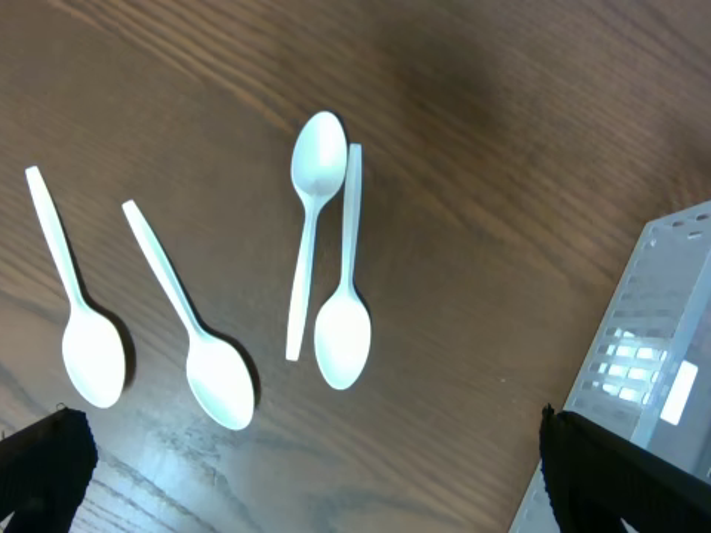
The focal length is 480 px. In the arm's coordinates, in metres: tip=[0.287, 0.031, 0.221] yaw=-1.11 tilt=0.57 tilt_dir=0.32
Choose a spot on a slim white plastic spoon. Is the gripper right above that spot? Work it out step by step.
Slim white plastic spoon: pixel (319, 157)
Going straight down, the gripper lands at: (278, 353)
Error right in the image ≈ 0.026 m
Error up in the image ≈ 0.132 m
Image right, in the arm's axes = (cos(yaw), sin(yaw)) = (cos(-1.11), sin(-1.11)) = (0.445, -0.896)
Image up, in the arm's axes = (-sin(yaw), cos(yaw)) = (0.896, 0.445)
Move = error right × image right + error up × image up = 0.026 × (0.445, -0.896) + 0.132 × (0.896, 0.445) = (0.130, 0.035) m
New position = tip + move = (0.287, 0.031) + (0.130, 0.035) = (0.417, 0.066) m
Length of the move = √(0.130² + 0.035²) = 0.135 m
Lined up (within 0.02 m)? 0.135 ≥ 0.02, so no
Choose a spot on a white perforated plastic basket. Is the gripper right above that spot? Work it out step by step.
White perforated plastic basket: pixel (668, 330)
Going straight down, the gripper lands at: (278, 353)
Error right in the image ≈ 0.218 m
Error up in the image ≈ 0.019 m
Image right, in the arm's axes = (cos(yaw), sin(yaw)) = (cos(-1.11), sin(-1.11)) = (0.445, -0.896)
Image up, in the arm's axes = (-sin(yaw), cos(yaw)) = (0.896, 0.445)
Move = error right × image right + error up × image up = 0.218 × (0.445, -0.896) + 0.019 × (0.896, 0.445) = (0.114, -0.187) m
New position = tip + move = (0.287, 0.031) + (0.114, -0.187) = (0.401, -0.156) m
Length of the move = √(0.114² + (-0.187)²) = 0.219 m
Lined up (within 0.02 m)? 0.219 ≥ 0.02, so no
